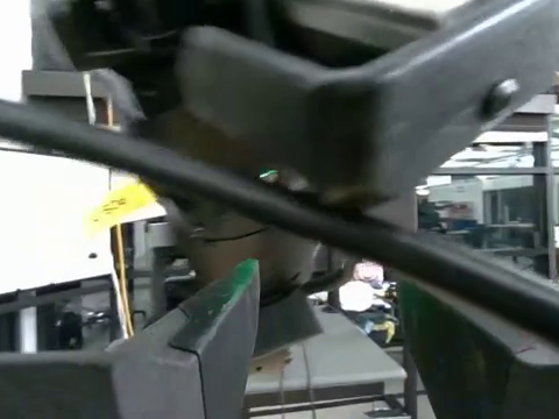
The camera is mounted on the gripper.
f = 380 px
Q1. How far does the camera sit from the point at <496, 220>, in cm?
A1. About 379.4 centimetres

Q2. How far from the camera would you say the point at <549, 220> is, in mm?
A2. About 3713 millimetres

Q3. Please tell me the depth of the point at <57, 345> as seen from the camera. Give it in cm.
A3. About 290.5 centimetres

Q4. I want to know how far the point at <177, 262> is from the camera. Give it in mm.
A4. About 198 millimetres

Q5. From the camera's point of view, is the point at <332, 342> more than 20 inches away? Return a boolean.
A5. True

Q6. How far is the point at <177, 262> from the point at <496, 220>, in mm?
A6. About 4276 millimetres

